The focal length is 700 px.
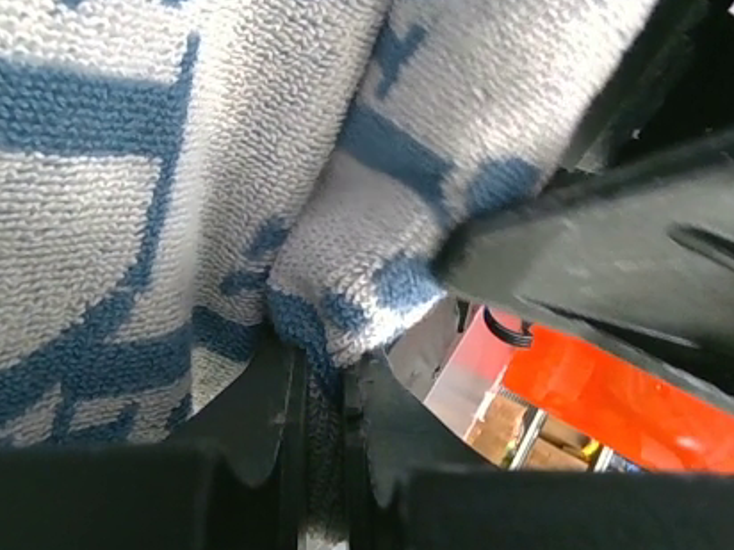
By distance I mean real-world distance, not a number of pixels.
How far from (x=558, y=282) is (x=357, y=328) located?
0.109 feet

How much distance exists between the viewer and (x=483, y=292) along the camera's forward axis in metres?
0.112

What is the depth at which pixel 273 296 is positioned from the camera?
0.402ft

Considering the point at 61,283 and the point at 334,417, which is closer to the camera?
the point at 61,283

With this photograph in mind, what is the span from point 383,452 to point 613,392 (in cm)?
99.4

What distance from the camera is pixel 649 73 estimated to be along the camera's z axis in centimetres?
16.3

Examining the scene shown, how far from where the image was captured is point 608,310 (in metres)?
0.120

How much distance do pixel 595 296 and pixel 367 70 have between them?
0.175ft

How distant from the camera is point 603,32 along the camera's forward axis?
0.101 meters

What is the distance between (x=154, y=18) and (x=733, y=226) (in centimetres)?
9.2

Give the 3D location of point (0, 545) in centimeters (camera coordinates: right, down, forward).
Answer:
(-1.7, 1.3, 3.2)

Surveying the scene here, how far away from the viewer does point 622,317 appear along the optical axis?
0.401 ft

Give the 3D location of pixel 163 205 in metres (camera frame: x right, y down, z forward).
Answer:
(-0.031, -0.011, 0.104)

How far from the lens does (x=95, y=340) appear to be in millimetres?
104

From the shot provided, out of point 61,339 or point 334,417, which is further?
point 334,417

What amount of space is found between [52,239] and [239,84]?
3.6 cm

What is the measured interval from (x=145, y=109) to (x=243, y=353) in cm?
5.7

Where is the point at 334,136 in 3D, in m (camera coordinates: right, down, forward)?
(-0.006, -0.024, 0.118)

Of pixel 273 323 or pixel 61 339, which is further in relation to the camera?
pixel 273 323

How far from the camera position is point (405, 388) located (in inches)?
3.95

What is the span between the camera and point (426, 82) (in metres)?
0.107
